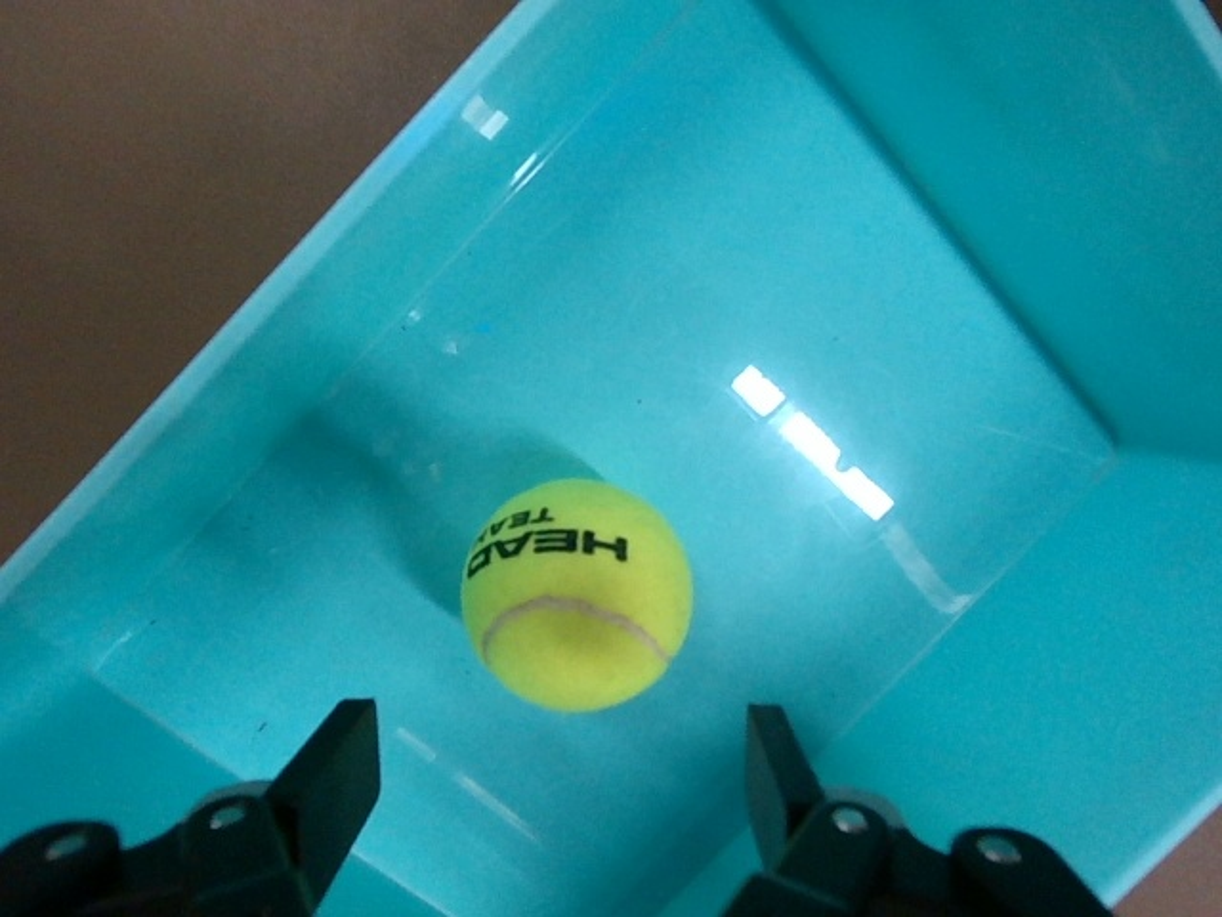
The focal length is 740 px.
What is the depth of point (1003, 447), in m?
0.27
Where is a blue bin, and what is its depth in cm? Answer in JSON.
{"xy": [846, 277], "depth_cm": 24.4}
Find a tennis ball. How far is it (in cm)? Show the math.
Pixel: (575, 577)
Edges: (463, 596), (692, 596)
Apparent size = 692 - 463 = 229 px
Physical size: about 6.1 cm
Depth = focal length * physical size / apparent size = 740 * 6.1 / 229 = 19.7 cm
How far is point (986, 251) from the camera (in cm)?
24.1
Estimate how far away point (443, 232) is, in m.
0.20
